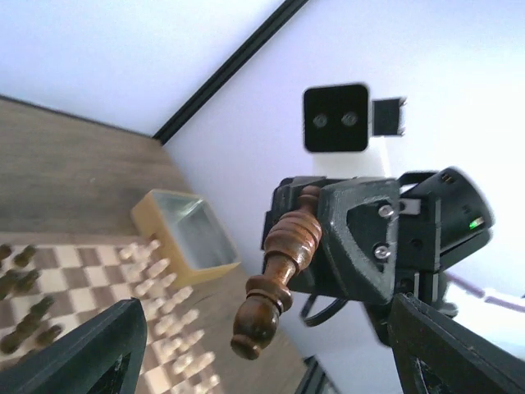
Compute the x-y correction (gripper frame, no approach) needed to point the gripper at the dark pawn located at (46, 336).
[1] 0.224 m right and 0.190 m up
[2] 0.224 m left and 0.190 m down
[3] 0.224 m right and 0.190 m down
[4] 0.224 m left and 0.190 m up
[2]
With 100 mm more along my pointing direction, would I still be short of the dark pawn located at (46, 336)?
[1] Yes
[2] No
[1]
